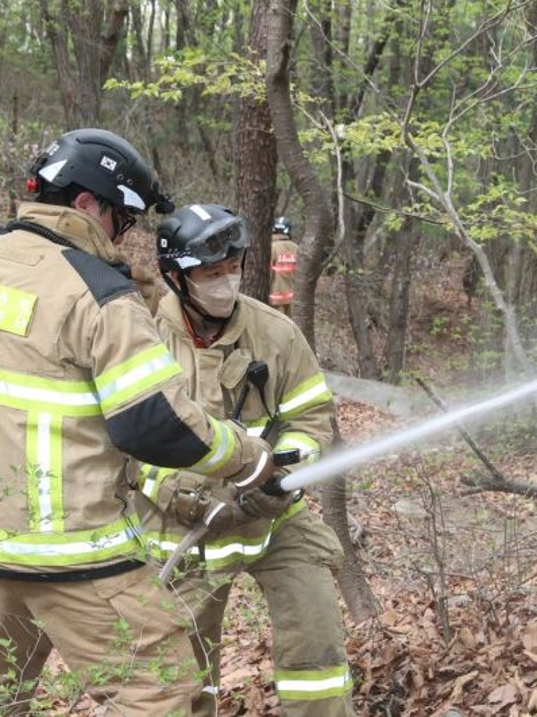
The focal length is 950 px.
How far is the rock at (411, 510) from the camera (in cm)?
727.7
